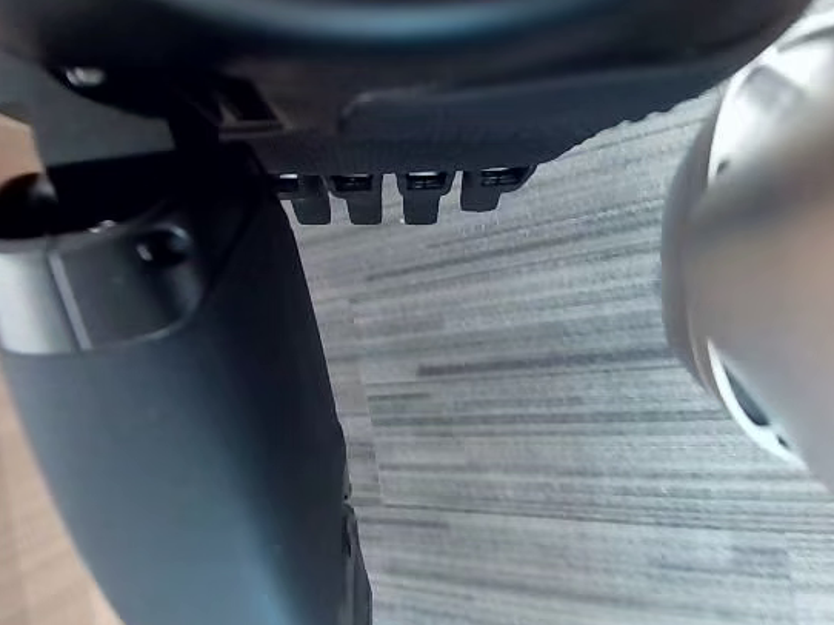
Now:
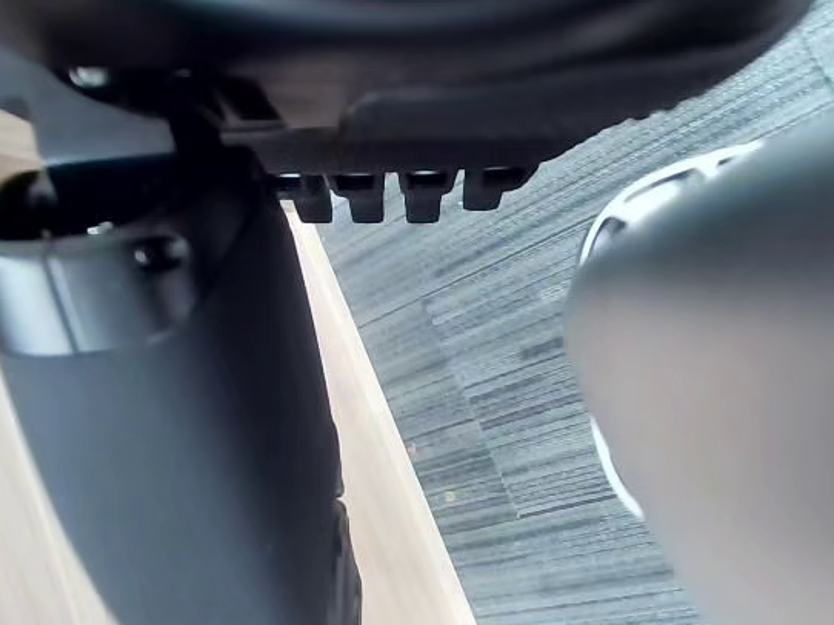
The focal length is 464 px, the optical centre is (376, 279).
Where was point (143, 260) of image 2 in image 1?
on the gripper
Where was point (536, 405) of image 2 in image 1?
[420, 417]
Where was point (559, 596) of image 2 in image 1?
[399, 577]
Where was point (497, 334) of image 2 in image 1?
[404, 348]
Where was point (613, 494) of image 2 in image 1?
[462, 509]
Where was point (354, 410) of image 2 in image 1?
hidden
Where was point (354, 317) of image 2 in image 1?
hidden
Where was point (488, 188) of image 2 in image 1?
on the gripper
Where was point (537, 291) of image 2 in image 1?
[446, 320]
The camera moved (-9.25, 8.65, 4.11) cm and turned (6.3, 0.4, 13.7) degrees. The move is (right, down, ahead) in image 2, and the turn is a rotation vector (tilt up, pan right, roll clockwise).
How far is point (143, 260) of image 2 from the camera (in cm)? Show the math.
In image 1: it moves with the camera, so can't triangulate
Depth: about 4.7 cm
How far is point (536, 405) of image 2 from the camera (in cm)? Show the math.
In image 1: (420, 417)
Lens distortion: small
With the camera's turn undone = (420, 417) rotated by (-6.3, -0.4, -13.7) degrees = (457, 459)
Parallax in x = 457 - 536 = -79 px
Pixels from centre = 457 - 376 = 81 px
Depth = (focal length * move right - pixels from centre * move ahead) / parallax = (464 * (-9.25) - 81 * 4.11) / (-79) = (-4292 - 332.91) / (-79) = -4624.91 / (-79) = 58.5 cm
